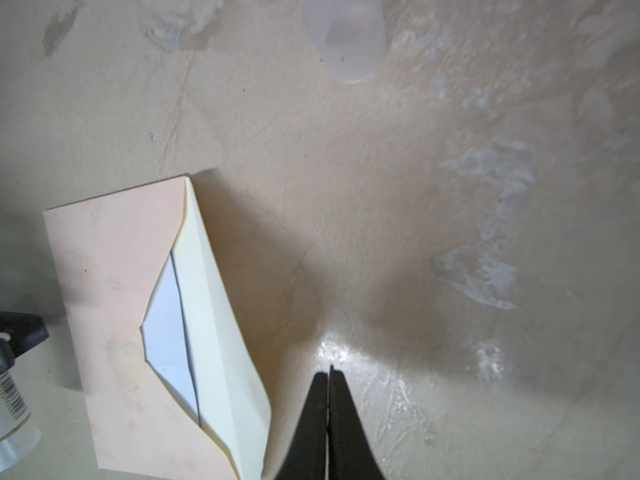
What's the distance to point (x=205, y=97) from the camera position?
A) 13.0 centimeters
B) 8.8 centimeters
A
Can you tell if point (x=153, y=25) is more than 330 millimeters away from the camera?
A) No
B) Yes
A
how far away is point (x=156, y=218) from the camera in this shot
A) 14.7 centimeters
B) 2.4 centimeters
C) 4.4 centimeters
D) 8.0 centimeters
A
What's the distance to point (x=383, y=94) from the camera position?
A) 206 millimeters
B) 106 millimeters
B
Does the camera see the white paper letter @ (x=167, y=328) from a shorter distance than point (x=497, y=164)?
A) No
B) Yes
A
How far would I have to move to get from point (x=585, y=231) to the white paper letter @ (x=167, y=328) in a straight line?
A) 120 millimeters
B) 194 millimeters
B
